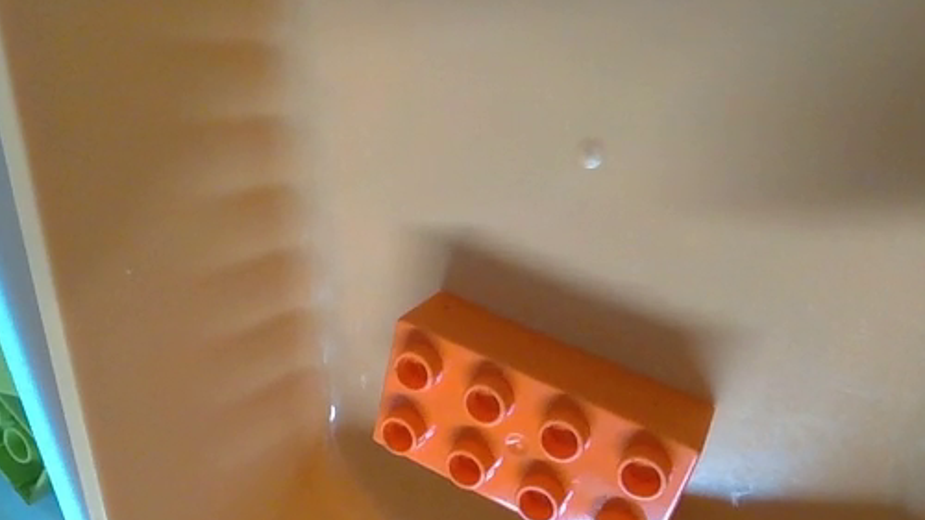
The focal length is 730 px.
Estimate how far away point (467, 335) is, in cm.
14.7
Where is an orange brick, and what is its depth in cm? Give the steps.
Location: (537, 424)
Edge pixels: (387, 367), (682, 492)
Size in the image = √((682 - 387)² + (492 - 367)²) = 320 px
Physical size ≈ 6.1 cm
Distance = focal length × physical size / size in the image = 730 × 6.1 / 320 = 13.9 cm
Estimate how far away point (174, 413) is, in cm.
15.0
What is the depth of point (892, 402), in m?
0.131
